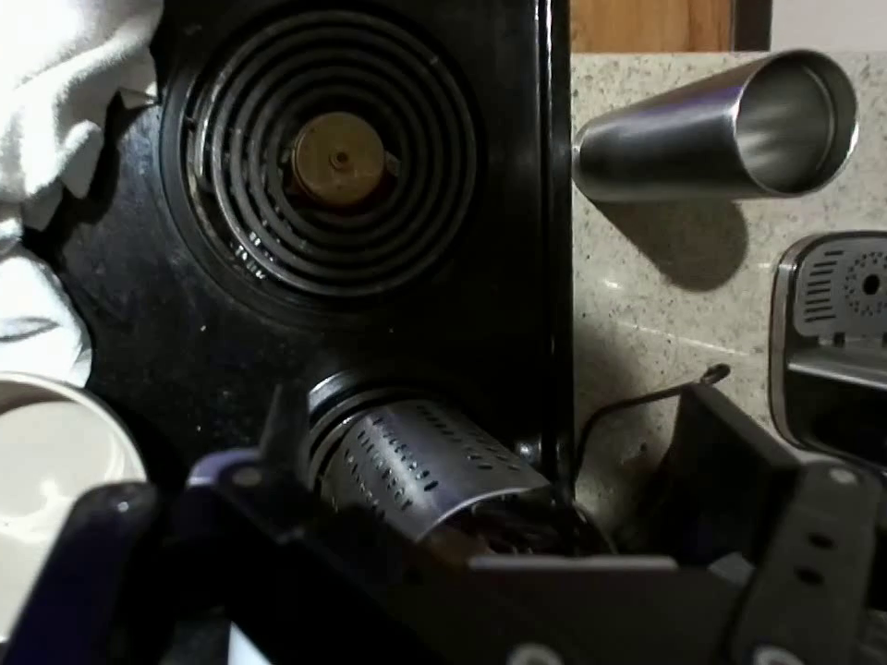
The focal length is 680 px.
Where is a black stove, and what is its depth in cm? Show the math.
Position in the image: (314, 234)
Edge pixels: (43, 236), (569, 229)
Size in pixels = sqrt((569 - 43)^2 + (236 - 229)^2) = 526 px
Real size: about 36.1 cm
Depth = focal length * real size / size in pixels = 680 * 36.1 / 526 = 46.7 cm
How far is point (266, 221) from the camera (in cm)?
45.6
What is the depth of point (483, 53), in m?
0.465
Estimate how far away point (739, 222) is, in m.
0.582
